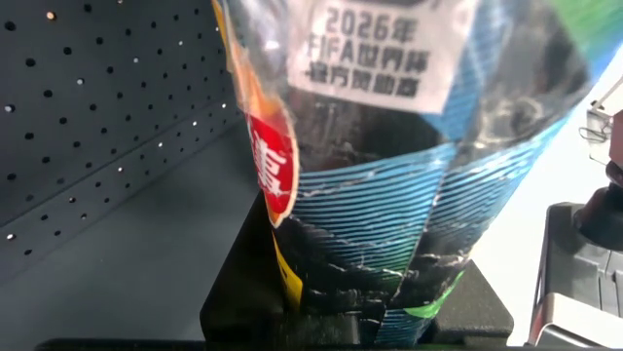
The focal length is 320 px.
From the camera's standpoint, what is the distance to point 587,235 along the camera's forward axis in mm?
373

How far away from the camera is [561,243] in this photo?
1.224 feet

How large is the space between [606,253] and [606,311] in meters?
0.077

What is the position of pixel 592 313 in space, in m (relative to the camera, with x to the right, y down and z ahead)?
(0.275, 0.129, 0.316)

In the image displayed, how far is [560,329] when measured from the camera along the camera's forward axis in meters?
0.309

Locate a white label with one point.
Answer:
(375, 58)

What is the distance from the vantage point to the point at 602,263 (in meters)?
0.354

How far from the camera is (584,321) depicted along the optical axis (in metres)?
0.311

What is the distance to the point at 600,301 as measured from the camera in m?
0.327

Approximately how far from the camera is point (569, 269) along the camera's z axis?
350mm

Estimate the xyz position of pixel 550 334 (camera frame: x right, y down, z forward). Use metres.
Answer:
(0.231, 0.149, 0.311)

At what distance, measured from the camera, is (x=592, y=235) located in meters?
0.369
